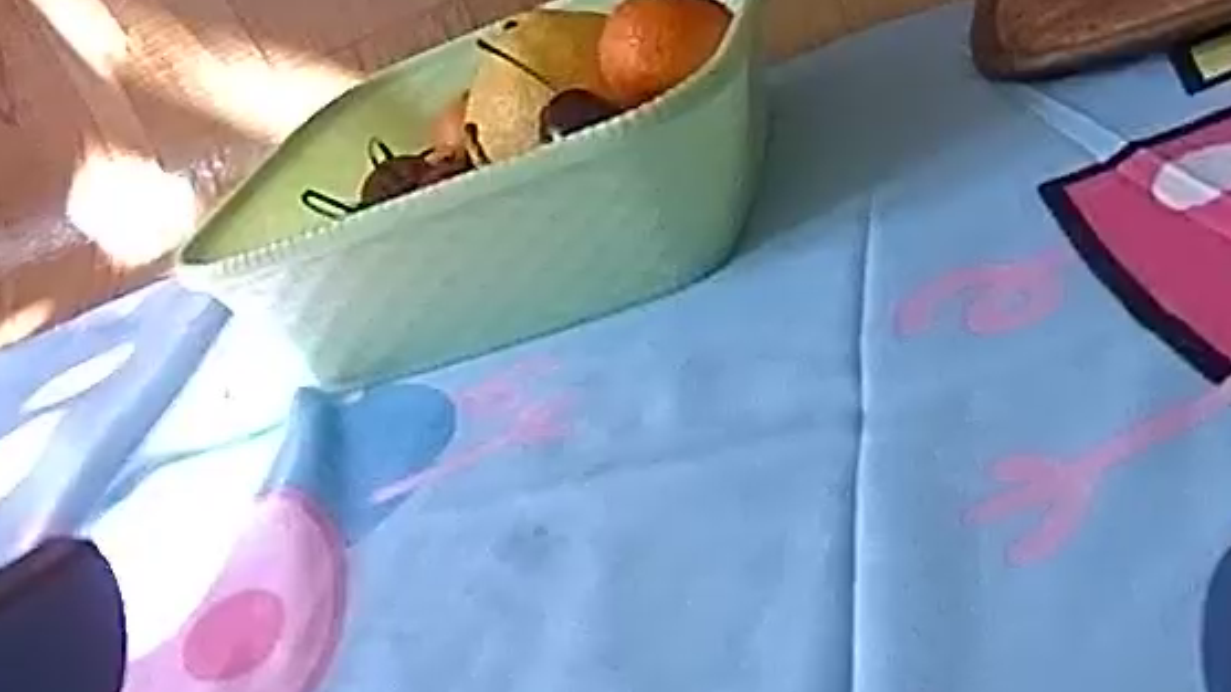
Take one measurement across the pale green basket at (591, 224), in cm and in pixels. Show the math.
Physical span: about 16.2 cm
Edges: (220, 299), (763, 85)
Apparent span = sqrt((763 - 220)^2 + (299 - 85)^2) = 584 px
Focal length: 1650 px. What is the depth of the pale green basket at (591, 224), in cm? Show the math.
Distance from the camera = focal length * physical span / apparent span = 1650 * 16.2 / 584 = 45.8 cm
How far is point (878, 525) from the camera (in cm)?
30.6
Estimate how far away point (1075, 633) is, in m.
0.256
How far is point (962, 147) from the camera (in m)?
0.449
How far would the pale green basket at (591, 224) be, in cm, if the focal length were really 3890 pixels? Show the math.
Distance from the camera = focal length * physical span / apparent span = 3890 * 16.2 / 584 = 107.9 cm
